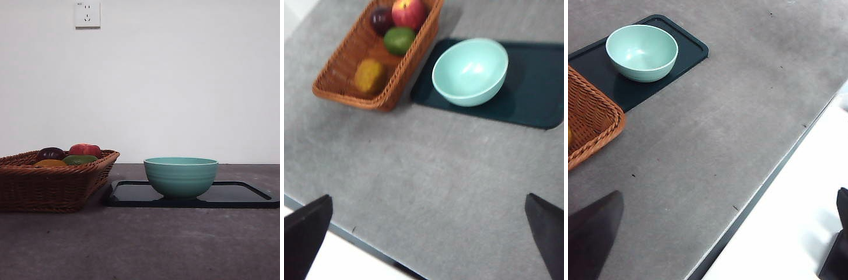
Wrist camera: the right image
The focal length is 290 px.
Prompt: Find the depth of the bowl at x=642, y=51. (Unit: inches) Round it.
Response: 22 inches

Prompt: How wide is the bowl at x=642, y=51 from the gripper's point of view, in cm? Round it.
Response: 12 centimeters

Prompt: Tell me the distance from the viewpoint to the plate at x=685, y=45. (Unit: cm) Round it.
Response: 62 centimeters

